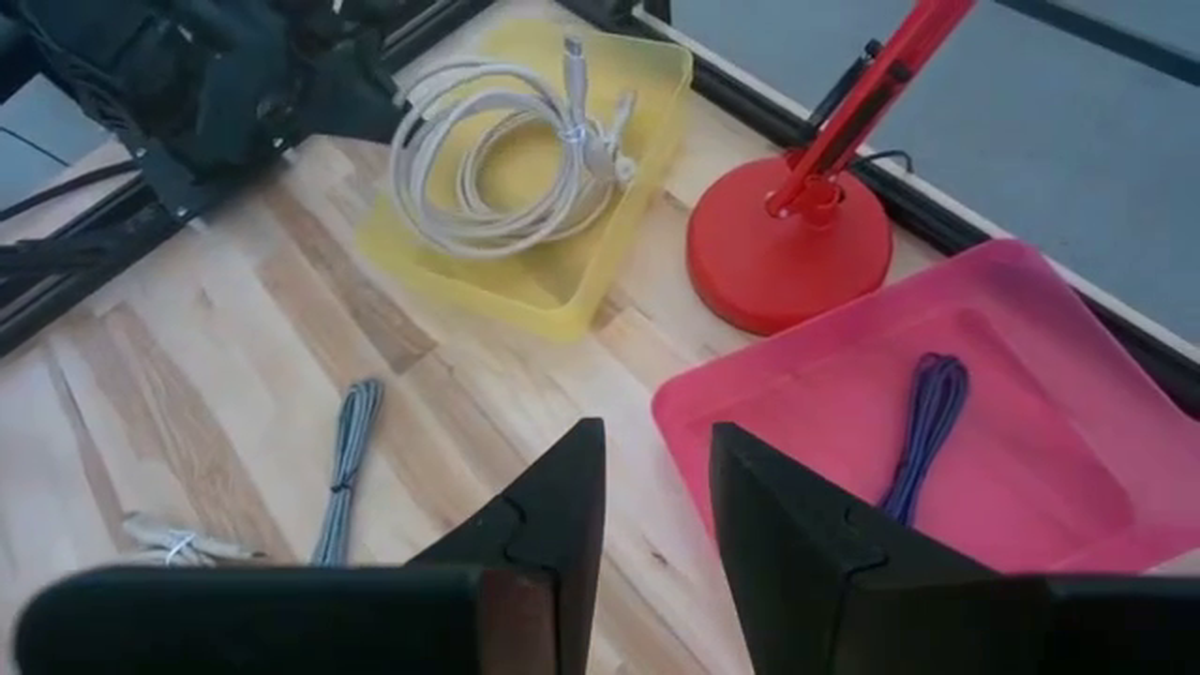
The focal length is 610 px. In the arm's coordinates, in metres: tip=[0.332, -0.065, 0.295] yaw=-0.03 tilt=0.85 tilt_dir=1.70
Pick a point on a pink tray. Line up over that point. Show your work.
Pink tray: pixel (1050, 338)
Where the gripper would land: (707, 592)
Offset right in the image ≈ 0.228 m
Offset up in the image ≈ 0.144 m
Image right, in the arm's axes = (cos(yaw), sin(yaw)) = (cos(-0.03), sin(-0.03)) = (1.000, -0.030)
Image up, in the arm's axes = (-sin(yaw), cos(yaw)) = (0.030, 1.000)
Move = offset right × image right + offset up × image up = 0.228 × (1.000, -0.030) + 0.144 × (0.030, 1.000) = (0.232, 0.137) m
Goal = tip + move = (0.332, -0.065) + (0.232, 0.137) = (0.564, 0.072) m
Length of the move = √(0.232² + 0.137²) = 0.269 m
Already lined up (within 0.02 m)? 0.269 ≥ 0.02, so no
